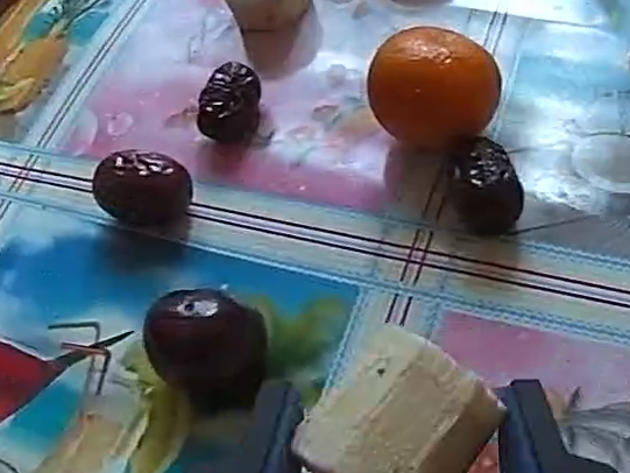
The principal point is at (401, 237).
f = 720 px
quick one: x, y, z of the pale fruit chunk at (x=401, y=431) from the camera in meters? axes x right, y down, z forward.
(0.001, 0.031, 0.103)
